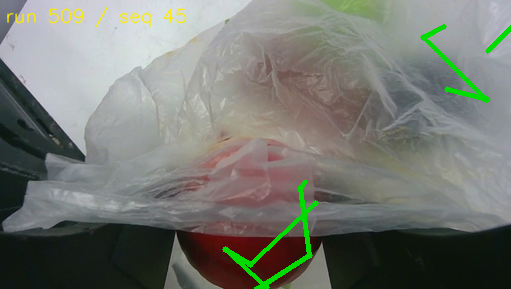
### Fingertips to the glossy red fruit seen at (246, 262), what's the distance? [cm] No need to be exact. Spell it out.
six centimetres

